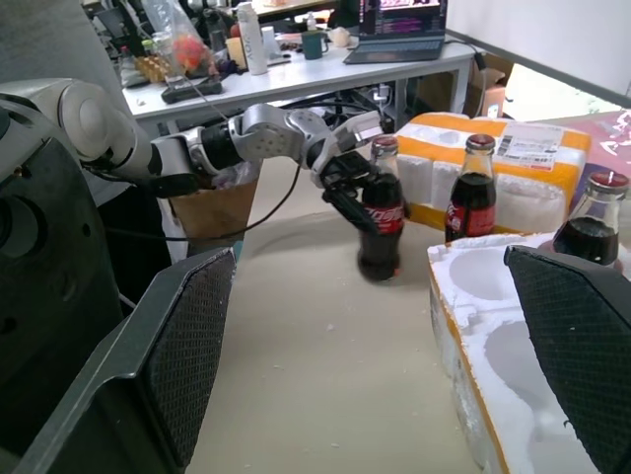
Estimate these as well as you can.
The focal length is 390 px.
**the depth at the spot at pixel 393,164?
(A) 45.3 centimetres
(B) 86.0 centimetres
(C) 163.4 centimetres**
A

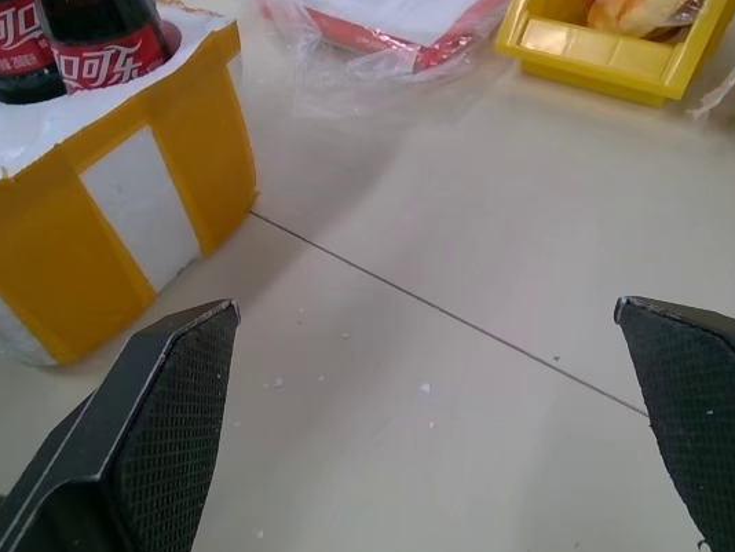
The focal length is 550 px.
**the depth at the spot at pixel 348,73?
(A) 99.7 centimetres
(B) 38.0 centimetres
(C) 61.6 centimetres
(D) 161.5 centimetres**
B

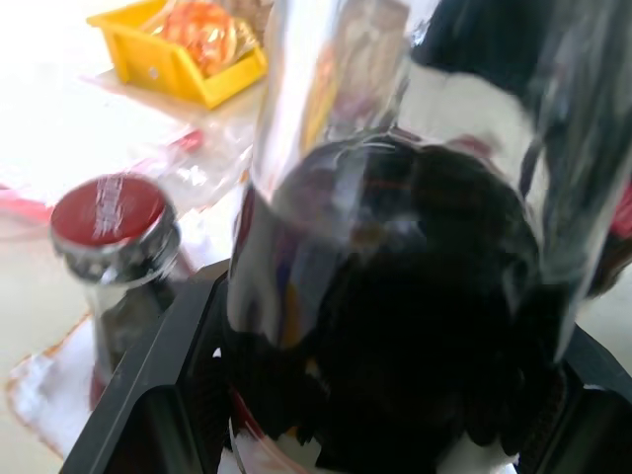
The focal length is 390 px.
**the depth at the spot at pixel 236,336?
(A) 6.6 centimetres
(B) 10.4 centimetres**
A

